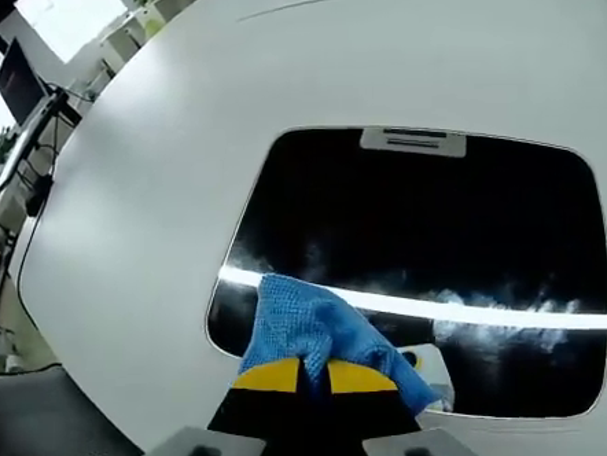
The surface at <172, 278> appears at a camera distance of 0.19 m.
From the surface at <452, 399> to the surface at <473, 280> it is 0.06 m.
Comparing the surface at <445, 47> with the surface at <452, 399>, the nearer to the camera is the surface at <452, 399>.
